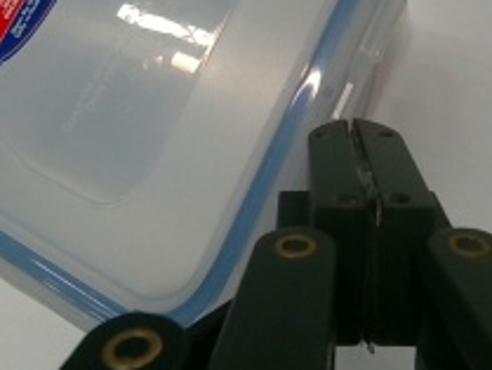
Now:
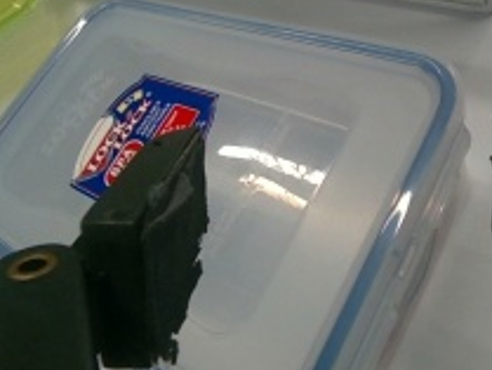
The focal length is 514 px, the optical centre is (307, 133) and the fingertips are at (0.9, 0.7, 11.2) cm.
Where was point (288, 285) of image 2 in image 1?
[188, 147]
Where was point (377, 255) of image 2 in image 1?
[292, 121]
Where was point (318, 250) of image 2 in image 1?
[220, 116]
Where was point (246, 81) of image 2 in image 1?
out of view
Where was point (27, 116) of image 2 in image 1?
out of view
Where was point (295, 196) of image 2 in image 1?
[185, 55]
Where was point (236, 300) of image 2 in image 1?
[124, 165]
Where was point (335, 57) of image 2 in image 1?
out of view
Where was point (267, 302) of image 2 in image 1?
[163, 167]
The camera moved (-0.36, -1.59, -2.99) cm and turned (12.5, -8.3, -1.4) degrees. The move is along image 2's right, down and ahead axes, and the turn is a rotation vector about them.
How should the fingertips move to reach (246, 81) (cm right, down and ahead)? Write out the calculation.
In image 1: out of view, so can't triangulate
Depth ≈ 18.0 cm
Right of the camera = (x - centre x) × depth / focal length = (246 - 307) × 18.0 / 514 = -2.1 cm
Down from the camera = (y - centre y) × depth / focal length = (81 - 133) × 18.0 / 514 = -1.8 cm
Offset = (right, down, depth) - fingertips = (-2.1, -1.8, 18.0) - (0.9, 0.7, 11.2) = (-3.0, -2.5, 6.8) cm
If I closed now, would that point be between the fingertips? no
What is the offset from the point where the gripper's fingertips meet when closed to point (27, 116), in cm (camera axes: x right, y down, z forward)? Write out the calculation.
In image 1: out of view, so can't triangulate
Depth ≈ 22.3 cm
Right of the camera ≈ -12.3 cm
Down from the camera ≈ -0.7 cm
Offset = (right, down, depth) - fingertips = (-12.3, -0.7, 22.3) - (0.9, 0.7, 11.2) = (-13.2, -1.4, 11.1) cm
If I closed now, would that point be between the fingertips? no
